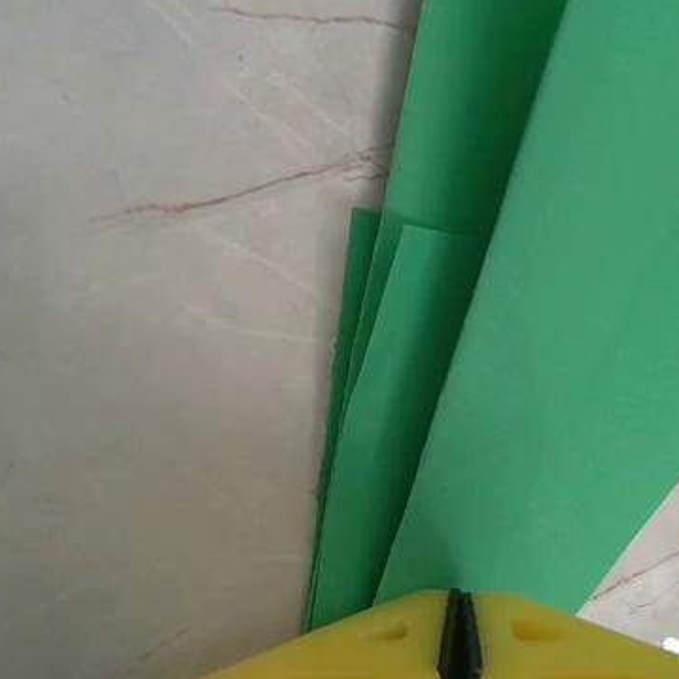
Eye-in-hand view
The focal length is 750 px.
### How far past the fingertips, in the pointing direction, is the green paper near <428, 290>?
It's 1.5 cm.

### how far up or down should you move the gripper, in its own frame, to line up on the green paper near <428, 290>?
It's 3.9 cm up.

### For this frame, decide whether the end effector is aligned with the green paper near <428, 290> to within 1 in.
no

